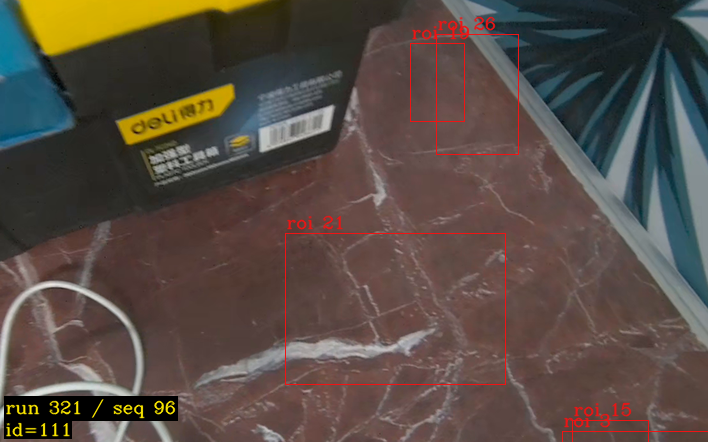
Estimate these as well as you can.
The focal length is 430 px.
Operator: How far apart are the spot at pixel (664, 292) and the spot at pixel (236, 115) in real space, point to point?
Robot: 24.6 cm.
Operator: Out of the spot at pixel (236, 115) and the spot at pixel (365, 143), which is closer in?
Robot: The spot at pixel (236, 115).
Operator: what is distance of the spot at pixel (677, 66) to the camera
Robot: 31.7 cm.
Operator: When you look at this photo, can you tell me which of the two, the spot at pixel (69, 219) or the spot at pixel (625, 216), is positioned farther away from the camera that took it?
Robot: The spot at pixel (625, 216).
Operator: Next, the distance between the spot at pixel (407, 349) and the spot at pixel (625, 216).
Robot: 20.3 cm.
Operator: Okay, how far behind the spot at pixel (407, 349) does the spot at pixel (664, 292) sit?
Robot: 4.3 cm.
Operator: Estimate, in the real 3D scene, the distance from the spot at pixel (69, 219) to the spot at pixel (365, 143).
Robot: 18.7 cm.
